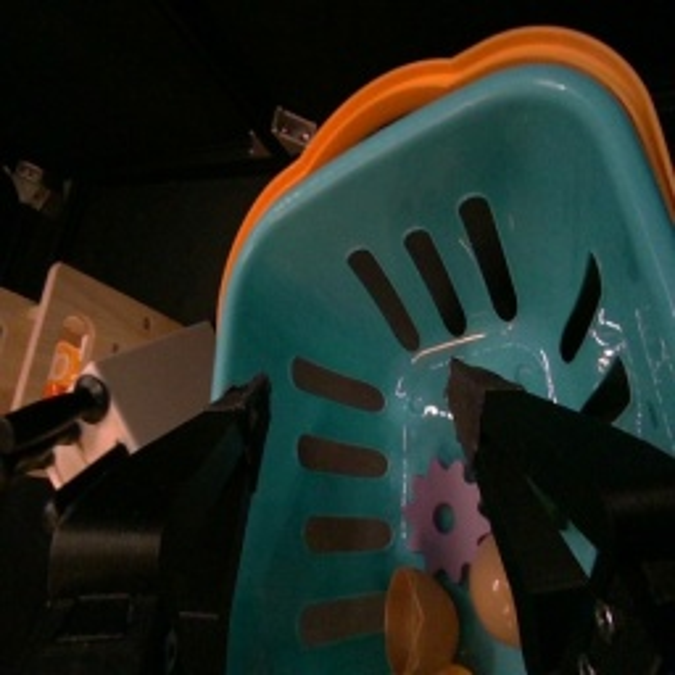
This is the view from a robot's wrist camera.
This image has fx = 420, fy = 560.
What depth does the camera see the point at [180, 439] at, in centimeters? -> Roughly 9.8 centimeters.
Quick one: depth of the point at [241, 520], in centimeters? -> Roughly 11.4 centimeters.
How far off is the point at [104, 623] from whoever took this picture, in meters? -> Roughly 0.068 meters.
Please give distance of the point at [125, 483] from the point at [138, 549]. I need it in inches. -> Roughly 0.6 inches.
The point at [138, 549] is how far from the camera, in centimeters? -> Roughly 7.0 centimeters.
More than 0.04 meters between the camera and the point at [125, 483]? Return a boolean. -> True
